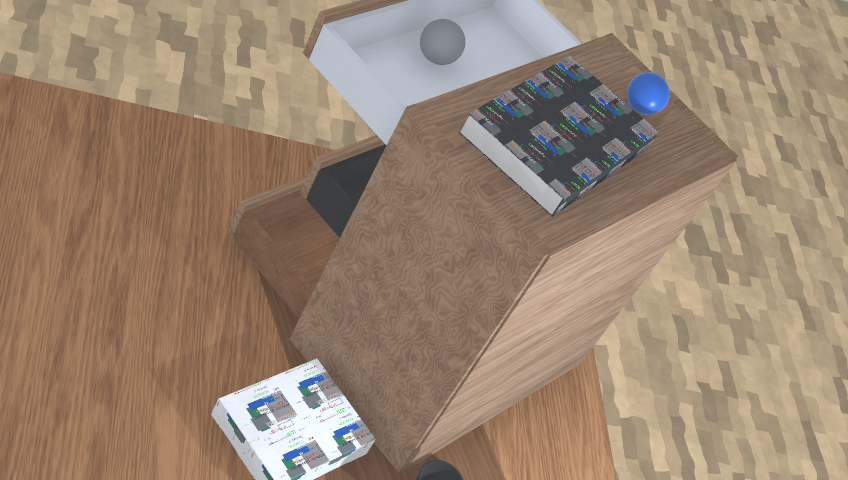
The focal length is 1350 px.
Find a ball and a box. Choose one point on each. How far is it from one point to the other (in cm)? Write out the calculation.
Ball: pixel (442, 41), depth ≈ 183.5 cm
Box: pixel (293, 425), depth ≈ 183.7 cm
Gap in the image plane ≈ 55.9 cm
Depth gap = 183.7 - 183.5 = 0.2 cm
Distance = √(gap in the image plane² + depth gap²) = √(55.9² + 0.2²) = 55.9 cm
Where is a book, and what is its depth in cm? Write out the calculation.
Pixel: (558, 134)
Opposite edges: (511, 89), (607, 176)
Size in pixels = √((607 - 511)² + (176 - 89)²) = 130 px
Physical size ≈ 16.3 cm
Distance = focal length · physical size / size in pixels = 1350 · 16.3 / 130 = 169.3 cm
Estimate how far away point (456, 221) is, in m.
1.654
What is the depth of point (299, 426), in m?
1.840
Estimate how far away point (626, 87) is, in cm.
185.2
